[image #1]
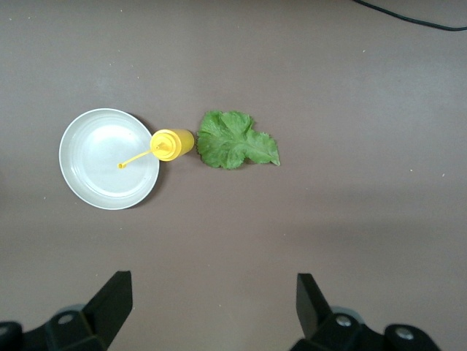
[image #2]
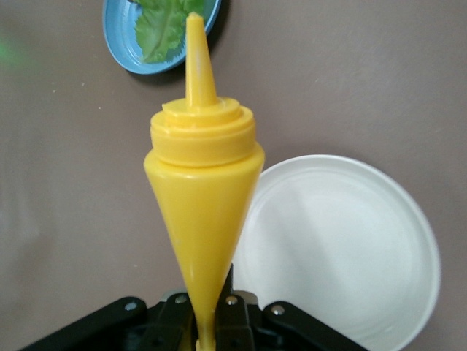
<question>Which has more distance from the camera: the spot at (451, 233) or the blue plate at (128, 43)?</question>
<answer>the blue plate at (128, 43)</answer>
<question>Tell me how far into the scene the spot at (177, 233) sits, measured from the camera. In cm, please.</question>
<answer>9.3 cm</answer>
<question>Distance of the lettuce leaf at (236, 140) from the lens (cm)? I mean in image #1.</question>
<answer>54.7 cm</answer>
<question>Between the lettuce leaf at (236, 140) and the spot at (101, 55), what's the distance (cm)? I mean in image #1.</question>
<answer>30.6 cm</answer>
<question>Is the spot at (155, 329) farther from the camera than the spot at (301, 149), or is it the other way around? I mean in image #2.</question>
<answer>the spot at (301, 149)</answer>
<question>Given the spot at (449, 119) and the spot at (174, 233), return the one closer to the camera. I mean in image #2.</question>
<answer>the spot at (174, 233)</answer>
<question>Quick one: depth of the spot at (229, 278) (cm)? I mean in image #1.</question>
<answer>60.7 cm</answer>
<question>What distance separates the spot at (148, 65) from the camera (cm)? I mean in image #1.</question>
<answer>54.0 cm</answer>
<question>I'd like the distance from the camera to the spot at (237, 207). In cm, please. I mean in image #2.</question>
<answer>9.1 cm</answer>
